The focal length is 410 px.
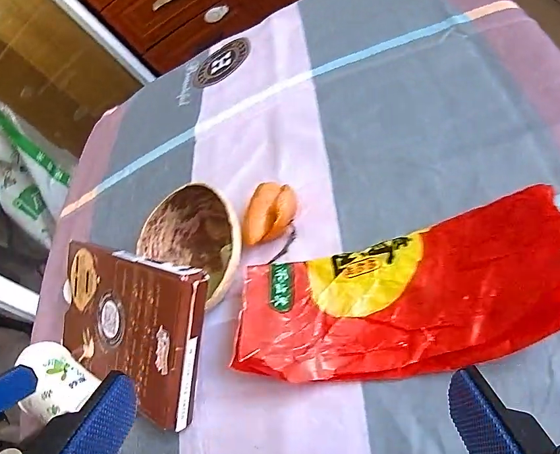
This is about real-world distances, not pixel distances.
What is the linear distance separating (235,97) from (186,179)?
106 mm

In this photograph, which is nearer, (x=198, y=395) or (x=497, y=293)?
(x=497, y=293)

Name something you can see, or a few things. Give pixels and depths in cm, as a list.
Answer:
- checked tablecloth (403, 101): 29.2 cm
- white paper cup (57, 381): 25.4 cm
- brown carton (138, 329): 25.5 cm
- brown bowl (193, 227): 31.5 cm

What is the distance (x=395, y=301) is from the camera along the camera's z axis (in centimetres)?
21.4

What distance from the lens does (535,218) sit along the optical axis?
163mm

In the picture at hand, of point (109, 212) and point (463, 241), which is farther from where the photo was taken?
point (109, 212)

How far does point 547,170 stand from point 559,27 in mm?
1006

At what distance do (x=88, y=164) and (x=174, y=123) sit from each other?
7.00 inches

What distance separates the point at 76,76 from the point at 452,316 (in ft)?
3.79

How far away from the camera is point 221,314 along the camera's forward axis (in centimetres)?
27.7

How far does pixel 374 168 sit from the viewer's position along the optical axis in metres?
0.27

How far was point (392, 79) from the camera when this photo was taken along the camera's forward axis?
0.31 m

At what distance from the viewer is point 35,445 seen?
0.227 feet

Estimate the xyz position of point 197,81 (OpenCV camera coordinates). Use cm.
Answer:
(-10.2, -18.2, 47.6)

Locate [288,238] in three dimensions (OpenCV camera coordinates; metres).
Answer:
(0.006, 0.008, 0.280)

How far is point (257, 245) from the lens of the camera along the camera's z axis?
0.29 m

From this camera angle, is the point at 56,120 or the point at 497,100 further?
the point at 56,120

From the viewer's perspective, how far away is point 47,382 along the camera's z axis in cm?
25.3
